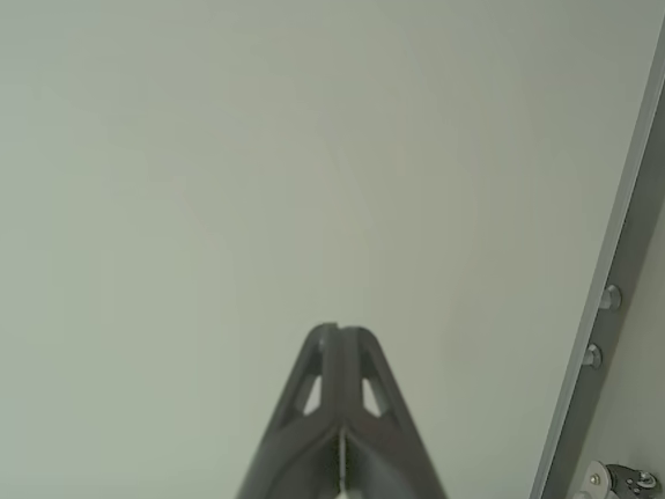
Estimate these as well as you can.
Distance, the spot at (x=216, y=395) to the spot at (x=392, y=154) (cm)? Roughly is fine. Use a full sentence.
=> The distance of the spot at (x=216, y=395) from the spot at (x=392, y=154) is about 40 cm.
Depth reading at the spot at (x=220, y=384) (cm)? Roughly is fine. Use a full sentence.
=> The image puts the spot at (x=220, y=384) at a depth of 75 cm.
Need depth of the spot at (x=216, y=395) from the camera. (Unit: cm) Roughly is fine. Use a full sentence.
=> In this image, the depth of the spot at (x=216, y=395) is roughly 76 cm.
